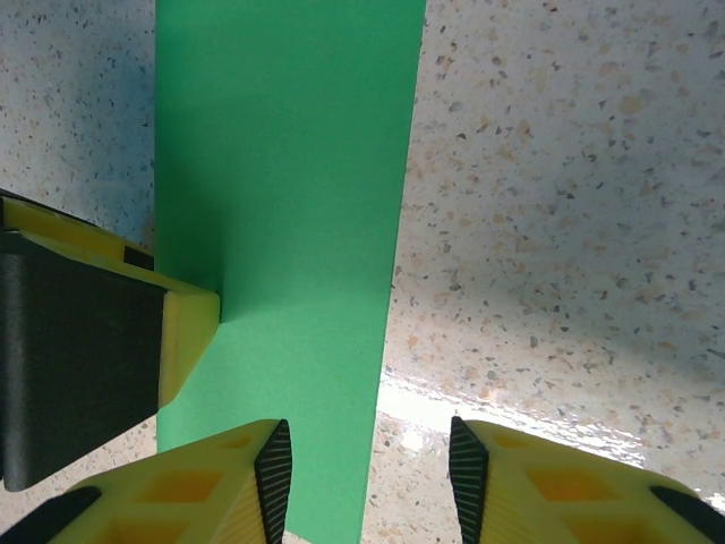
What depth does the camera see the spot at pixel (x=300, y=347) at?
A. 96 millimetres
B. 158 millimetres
B.
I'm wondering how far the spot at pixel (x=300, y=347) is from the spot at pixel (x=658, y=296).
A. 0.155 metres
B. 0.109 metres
B.
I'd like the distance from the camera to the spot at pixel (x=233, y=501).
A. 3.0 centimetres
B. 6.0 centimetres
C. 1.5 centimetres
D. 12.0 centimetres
B.
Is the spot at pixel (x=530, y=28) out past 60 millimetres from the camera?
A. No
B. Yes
B.
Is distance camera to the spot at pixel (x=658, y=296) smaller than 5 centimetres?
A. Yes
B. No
B.
